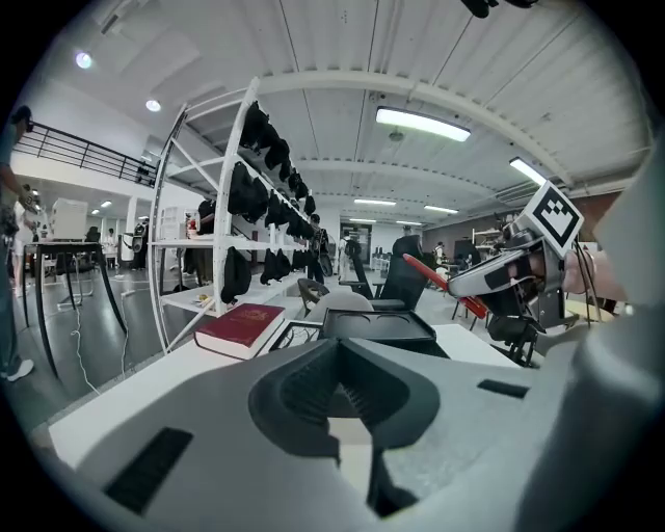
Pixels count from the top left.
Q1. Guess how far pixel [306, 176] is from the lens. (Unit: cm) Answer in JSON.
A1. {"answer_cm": 350.2}

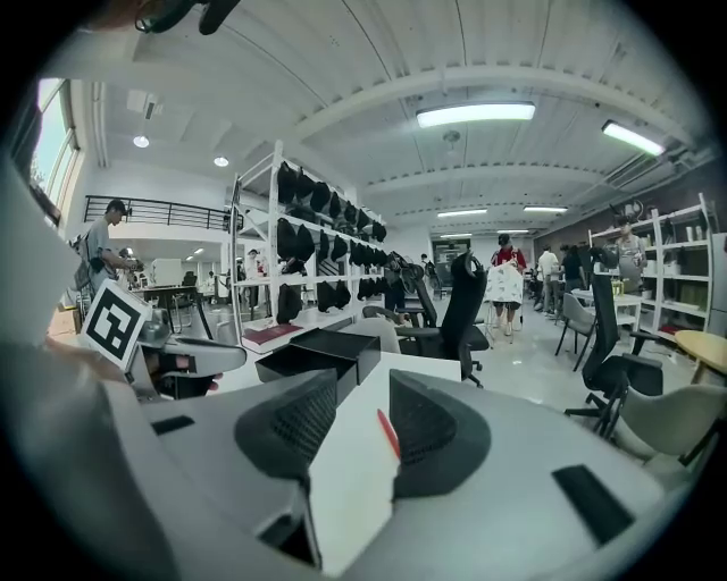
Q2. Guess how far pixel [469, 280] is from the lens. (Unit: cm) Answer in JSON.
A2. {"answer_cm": 90.0}

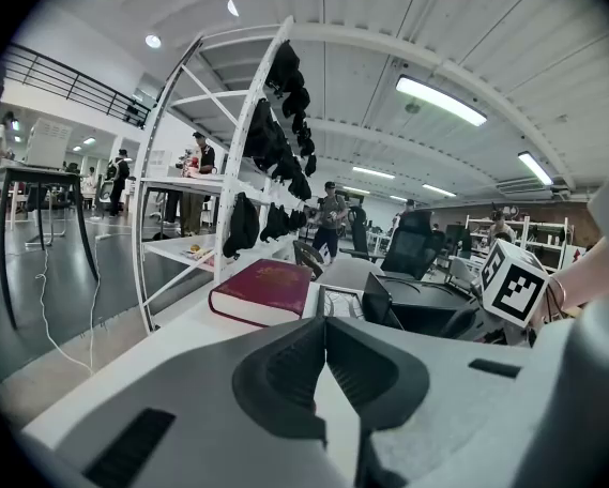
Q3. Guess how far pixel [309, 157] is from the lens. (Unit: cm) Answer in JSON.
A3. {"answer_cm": 195.7}

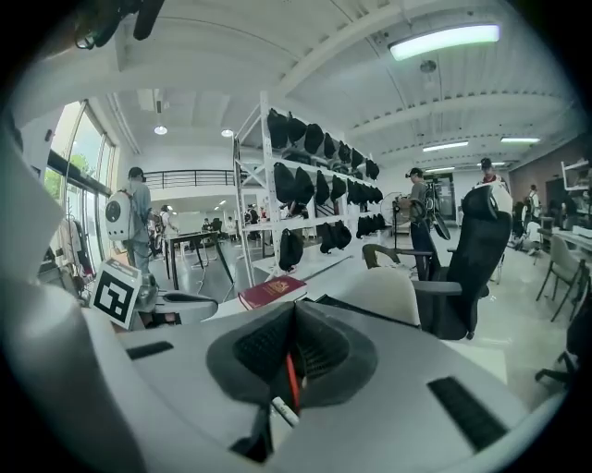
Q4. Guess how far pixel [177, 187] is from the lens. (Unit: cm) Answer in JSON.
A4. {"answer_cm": 443.2}

